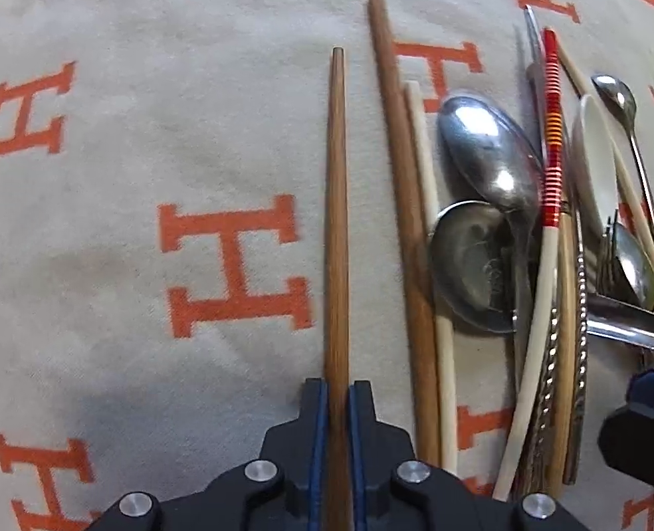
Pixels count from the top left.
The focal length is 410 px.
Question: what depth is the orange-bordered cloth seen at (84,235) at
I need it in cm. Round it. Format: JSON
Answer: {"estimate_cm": 12}

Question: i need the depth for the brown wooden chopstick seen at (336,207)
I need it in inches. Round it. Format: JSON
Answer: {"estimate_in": 5}

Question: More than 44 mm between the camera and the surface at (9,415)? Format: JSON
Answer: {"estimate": true}

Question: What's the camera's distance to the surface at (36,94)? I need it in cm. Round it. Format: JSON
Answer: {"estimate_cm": 13}

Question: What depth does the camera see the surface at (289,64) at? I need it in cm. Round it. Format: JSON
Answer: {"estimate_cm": 14}

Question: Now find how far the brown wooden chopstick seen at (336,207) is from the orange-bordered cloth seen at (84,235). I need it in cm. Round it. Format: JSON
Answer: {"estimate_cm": 9}

